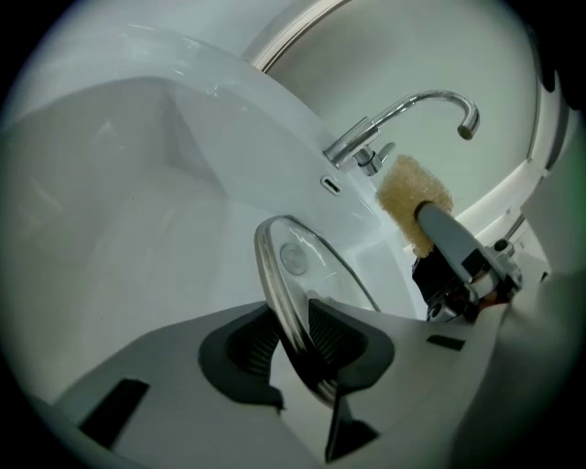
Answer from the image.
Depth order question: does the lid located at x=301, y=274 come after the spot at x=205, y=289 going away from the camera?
Yes
